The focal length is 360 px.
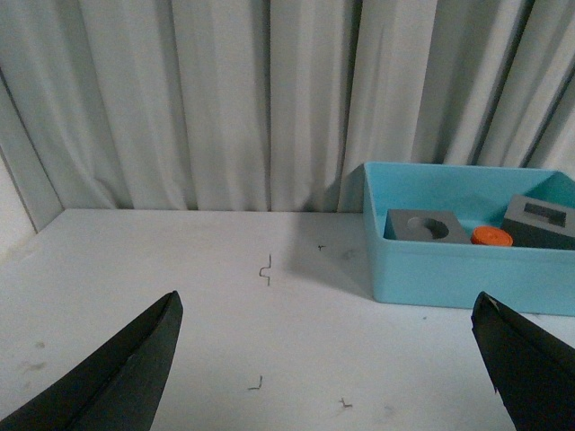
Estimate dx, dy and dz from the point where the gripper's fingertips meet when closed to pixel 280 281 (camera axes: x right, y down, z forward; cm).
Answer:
(-1.8, 6.3, 39.8)

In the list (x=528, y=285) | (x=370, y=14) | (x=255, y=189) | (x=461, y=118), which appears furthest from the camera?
(x=255, y=189)

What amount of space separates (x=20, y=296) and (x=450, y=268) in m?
0.55

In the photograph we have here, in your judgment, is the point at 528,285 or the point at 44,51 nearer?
the point at 528,285

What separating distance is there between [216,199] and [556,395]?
0.60 metres

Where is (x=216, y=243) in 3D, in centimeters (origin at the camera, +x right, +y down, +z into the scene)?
(-11.4, 3.7, 57.6)

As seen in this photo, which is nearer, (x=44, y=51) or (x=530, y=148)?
(x=44, y=51)

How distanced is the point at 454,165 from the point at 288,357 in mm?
409

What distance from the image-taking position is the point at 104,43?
1.614 feet

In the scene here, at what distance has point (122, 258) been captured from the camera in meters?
0.54

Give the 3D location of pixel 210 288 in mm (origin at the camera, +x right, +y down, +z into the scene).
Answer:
(-104, 92, 489)

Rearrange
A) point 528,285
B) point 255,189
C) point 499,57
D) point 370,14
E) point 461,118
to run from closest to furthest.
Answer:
point 528,285 < point 370,14 < point 499,57 < point 461,118 < point 255,189

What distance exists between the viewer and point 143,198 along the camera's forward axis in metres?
0.64

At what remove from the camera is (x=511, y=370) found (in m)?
0.08

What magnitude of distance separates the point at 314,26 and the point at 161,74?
0.23 m

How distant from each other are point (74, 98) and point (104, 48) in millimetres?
106

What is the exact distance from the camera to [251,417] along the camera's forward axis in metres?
0.34

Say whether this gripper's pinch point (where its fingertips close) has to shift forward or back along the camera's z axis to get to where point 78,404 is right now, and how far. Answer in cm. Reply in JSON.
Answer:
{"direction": "back", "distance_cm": 4.0}

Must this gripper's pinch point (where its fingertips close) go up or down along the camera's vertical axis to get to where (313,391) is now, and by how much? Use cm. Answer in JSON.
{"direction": "down", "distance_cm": 15.0}

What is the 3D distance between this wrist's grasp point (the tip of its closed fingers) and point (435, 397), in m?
0.32

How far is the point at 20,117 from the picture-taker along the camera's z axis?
0.56 meters

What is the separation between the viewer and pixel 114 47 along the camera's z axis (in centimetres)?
49.5

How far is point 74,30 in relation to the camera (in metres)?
0.50

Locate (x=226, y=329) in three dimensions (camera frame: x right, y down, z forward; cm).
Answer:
(-7.2, 12.9, 42.9)

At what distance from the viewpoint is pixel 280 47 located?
1.609ft

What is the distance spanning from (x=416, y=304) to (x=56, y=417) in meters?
0.45
